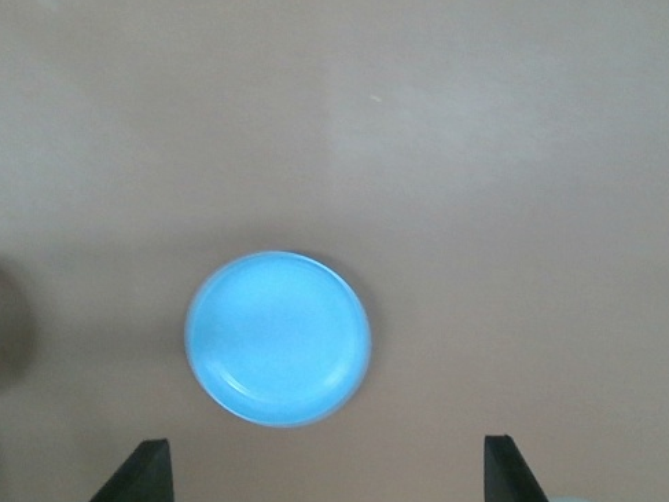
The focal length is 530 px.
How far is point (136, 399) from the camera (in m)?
0.617
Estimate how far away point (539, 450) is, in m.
0.636
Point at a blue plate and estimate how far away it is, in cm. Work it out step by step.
Position in the image: (279, 340)
Endpoints: (186, 339), (370, 339)
Span in the image = 370 - 186 = 184 px
Real span ≈ 20.2 cm
Depth = focal length · real span / span in the image = 530 · 20.2 / 184 = 58.2 cm
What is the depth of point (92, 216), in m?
0.584
